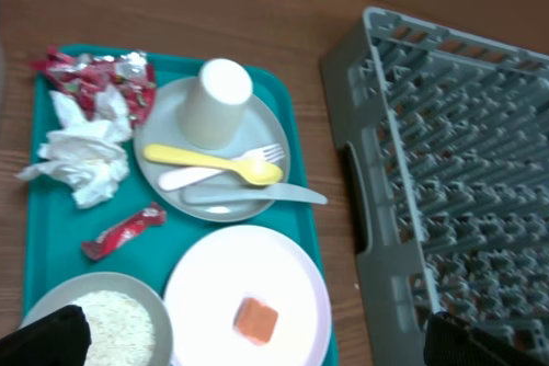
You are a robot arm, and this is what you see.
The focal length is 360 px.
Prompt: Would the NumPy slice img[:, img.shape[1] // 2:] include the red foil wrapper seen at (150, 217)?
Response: No

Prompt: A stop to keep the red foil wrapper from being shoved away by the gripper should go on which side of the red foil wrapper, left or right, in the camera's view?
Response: Left

